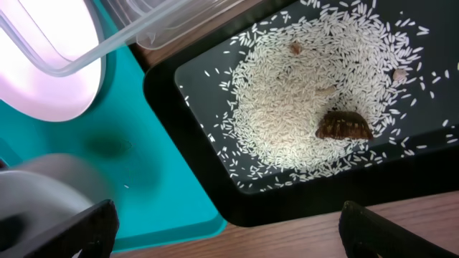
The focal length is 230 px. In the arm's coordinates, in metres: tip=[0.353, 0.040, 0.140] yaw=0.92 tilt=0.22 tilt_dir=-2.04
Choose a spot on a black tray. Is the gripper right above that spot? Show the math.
Black tray: at (421, 175)
Spot straight below the gripper: (261, 99)
Offset right in the picture: about 0.145 m
Offset up in the picture: about -0.054 m
Picture right, in the arm's axes = (cos(yaw), sin(yaw)) = (cos(0.92), sin(0.92)) = (0.606, 0.796)
Picture up, in the arm's axes = (-sin(yaw), cos(yaw)) = (-0.796, 0.606)
Move = offset right * picture right + offset up * picture up = 0.145 * (0.606, 0.796) + (-0.054) * (-0.796, 0.606) = (0.131, 0.083) m
Goal = tip + move = (0.353, 0.040) + (0.131, 0.083) = (0.484, 0.123) m
Distance to move = sqrt(0.131^2 + 0.083^2) = 0.155 m
Lined up (within 0.02 m)? 0.155 >= 0.02, so no
